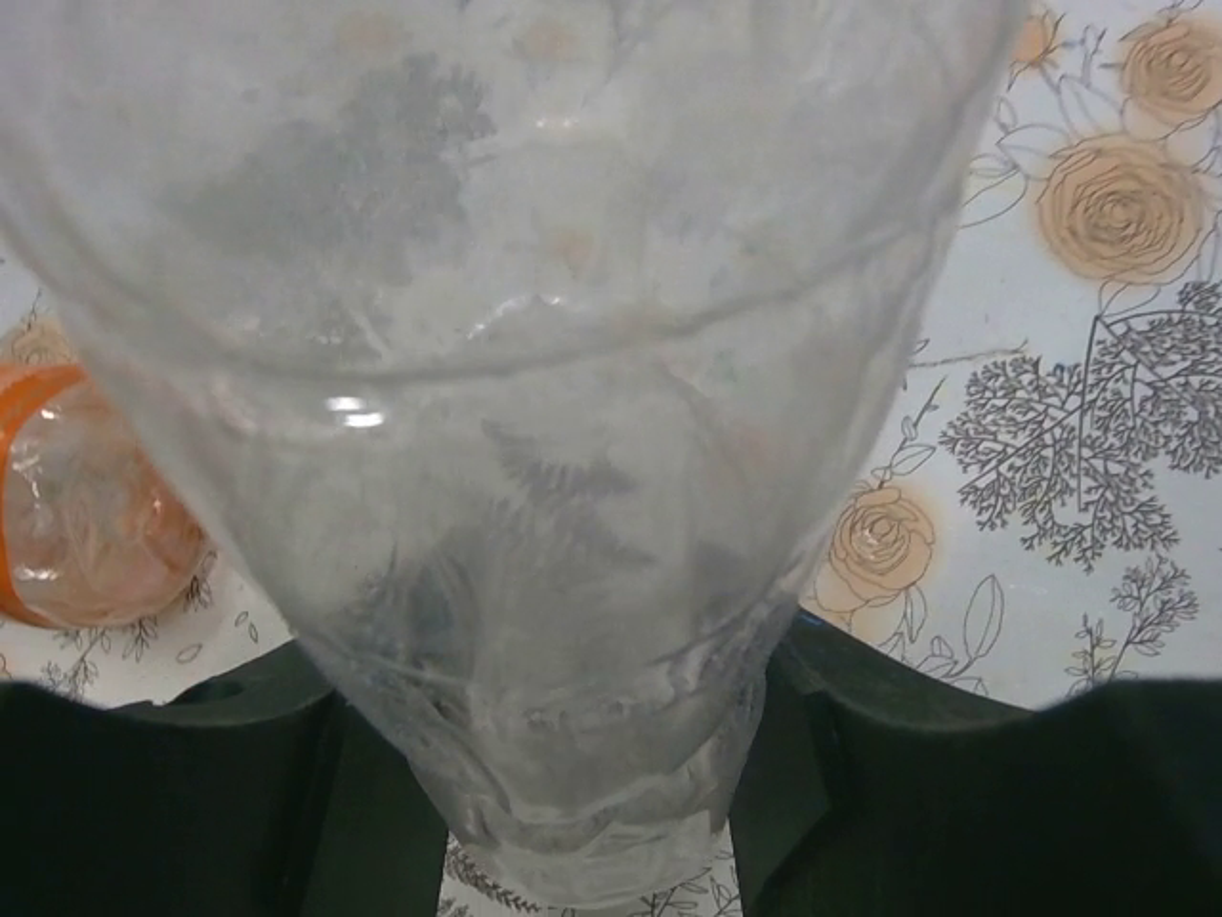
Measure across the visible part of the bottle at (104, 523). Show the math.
Actual span ≈ 5.2 cm
Endpoints: (104, 398), (104, 625)
Span in the image = 625 - 398 = 227 px
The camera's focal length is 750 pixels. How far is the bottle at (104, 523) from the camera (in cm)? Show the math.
Depth = focal length × actual span / span in the image = 750 × 5.2 / 227 = 17.2 cm
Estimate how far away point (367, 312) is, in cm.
20.0
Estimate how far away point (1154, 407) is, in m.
0.183
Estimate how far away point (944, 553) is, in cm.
18.5
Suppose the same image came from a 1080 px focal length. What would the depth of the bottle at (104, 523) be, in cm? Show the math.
Depth = focal length × actual span / span in the image = 1080 × 5.2 / 227 = 24.7 cm
